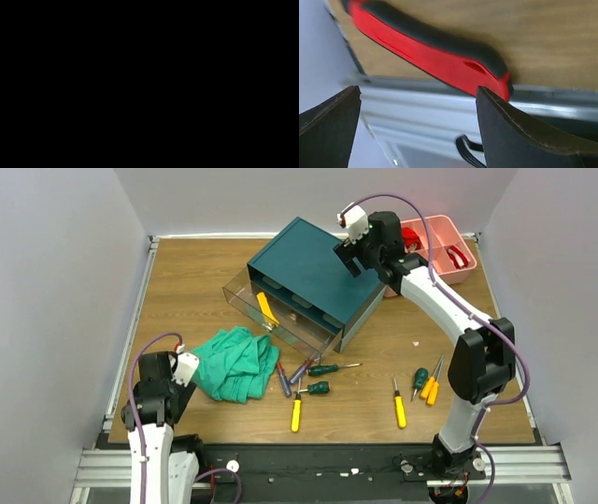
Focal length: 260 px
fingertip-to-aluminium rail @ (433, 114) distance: 12.8 centimeters
